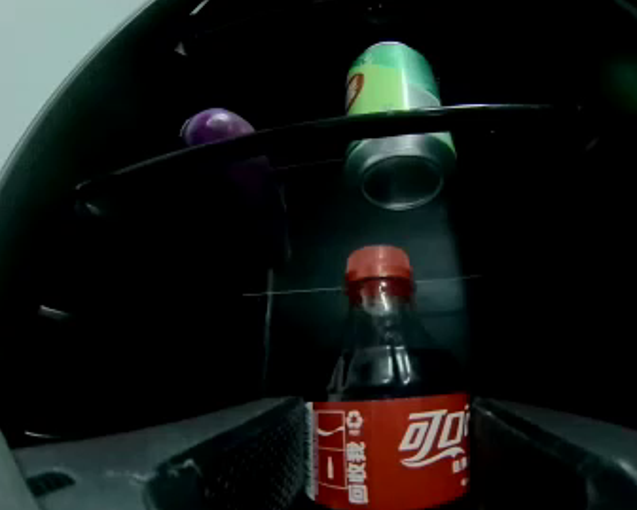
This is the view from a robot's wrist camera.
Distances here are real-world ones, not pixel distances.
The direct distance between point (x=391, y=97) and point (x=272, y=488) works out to 175 millimeters.
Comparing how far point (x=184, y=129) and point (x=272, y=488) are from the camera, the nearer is point (x=272, y=488).
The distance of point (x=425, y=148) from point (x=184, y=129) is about 132 millimeters.
